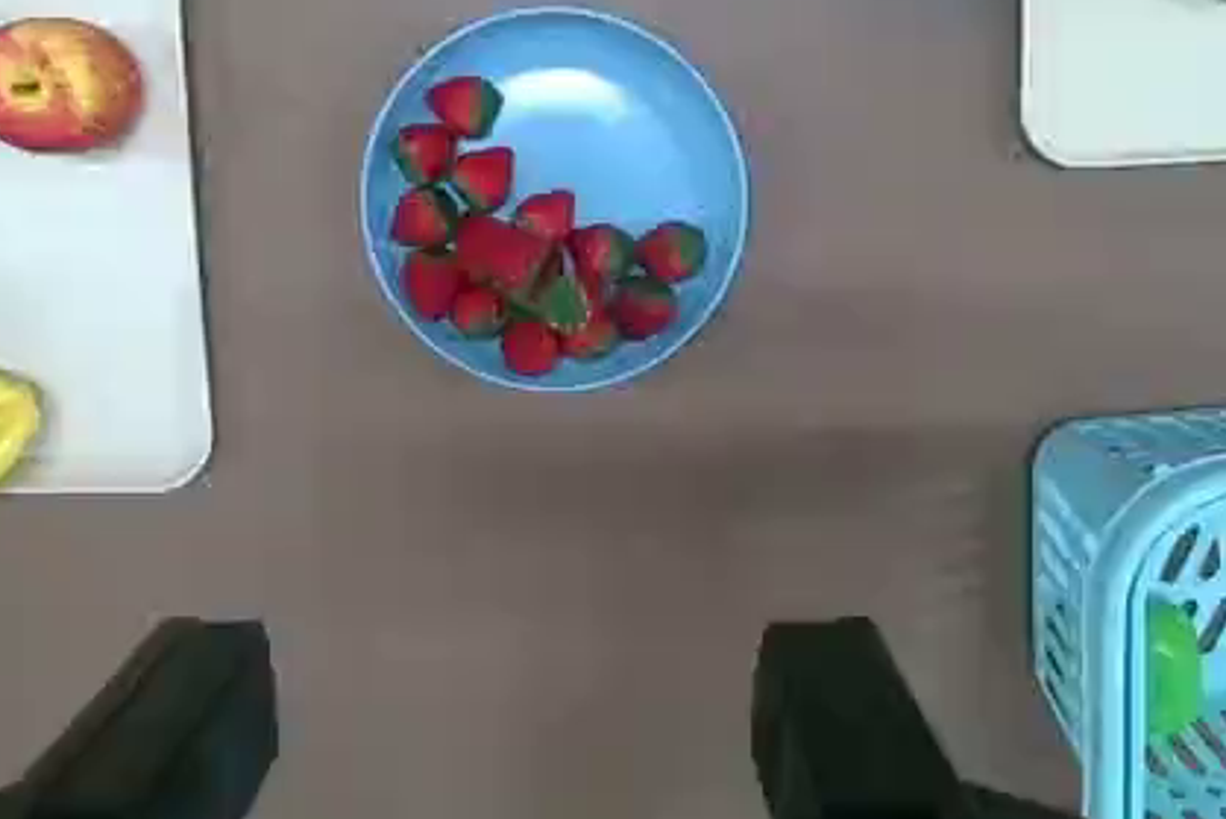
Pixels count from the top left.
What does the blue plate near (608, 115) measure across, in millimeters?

Close to 198 millimeters.

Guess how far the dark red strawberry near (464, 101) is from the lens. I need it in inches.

Looks like 22 inches.

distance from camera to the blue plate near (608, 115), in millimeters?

Looks like 592 millimeters.

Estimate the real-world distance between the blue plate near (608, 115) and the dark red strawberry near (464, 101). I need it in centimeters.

About 8 centimeters.

